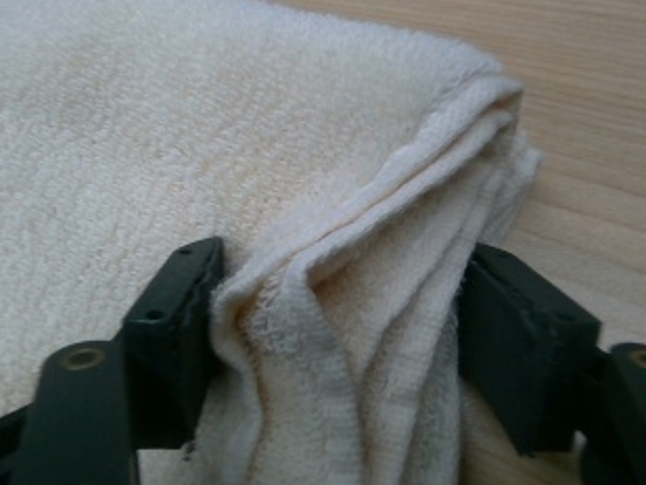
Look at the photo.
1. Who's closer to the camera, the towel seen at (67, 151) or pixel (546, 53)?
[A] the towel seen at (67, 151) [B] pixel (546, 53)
A
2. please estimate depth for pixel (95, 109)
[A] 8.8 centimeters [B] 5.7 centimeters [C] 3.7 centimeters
A
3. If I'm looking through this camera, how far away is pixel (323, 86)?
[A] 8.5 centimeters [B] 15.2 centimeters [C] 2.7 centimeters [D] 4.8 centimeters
A
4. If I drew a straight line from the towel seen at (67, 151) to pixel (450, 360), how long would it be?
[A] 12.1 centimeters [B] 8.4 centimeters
B
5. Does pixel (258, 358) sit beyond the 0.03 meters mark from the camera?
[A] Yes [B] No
A
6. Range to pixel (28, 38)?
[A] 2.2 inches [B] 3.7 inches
B
